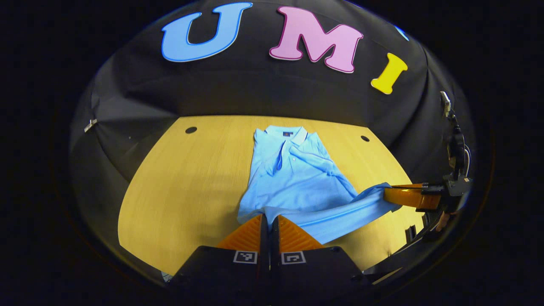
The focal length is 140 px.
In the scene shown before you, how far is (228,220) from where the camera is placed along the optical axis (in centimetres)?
25.4

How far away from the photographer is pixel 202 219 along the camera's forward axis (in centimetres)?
24.1

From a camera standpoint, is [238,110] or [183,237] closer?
[183,237]

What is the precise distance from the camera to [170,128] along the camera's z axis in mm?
487

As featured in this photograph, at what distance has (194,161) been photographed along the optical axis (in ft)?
1.20

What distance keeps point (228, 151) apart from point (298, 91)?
1.219 feet

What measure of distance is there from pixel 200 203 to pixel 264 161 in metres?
0.21

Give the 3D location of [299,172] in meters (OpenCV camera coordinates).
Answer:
(0.069, 0.051, 0.375)

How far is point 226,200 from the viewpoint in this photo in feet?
0.95

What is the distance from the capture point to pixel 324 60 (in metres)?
0.35

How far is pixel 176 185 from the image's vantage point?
0.29 meters

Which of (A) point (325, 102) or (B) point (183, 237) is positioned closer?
(B) point (183, 237)

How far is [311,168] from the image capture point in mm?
391

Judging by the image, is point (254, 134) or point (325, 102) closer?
point (254, 134)

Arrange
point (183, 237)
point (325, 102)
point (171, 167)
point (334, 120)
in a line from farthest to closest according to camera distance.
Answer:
point (334, 120) > point (325, 102) > point (171, 167) > point (183, 237)

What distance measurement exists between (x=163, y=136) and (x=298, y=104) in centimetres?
60.8

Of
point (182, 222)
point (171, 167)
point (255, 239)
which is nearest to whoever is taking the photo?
point (255, 239)

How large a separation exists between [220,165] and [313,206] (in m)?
0.28

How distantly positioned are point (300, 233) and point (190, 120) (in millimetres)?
663

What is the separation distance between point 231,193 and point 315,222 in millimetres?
229

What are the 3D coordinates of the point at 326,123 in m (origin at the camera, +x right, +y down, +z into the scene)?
(0.260, -0.185, 0.639)

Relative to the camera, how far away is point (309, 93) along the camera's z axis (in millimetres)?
497

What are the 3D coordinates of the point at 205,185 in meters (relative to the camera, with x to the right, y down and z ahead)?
(-0.177, 0.084, 0.312)
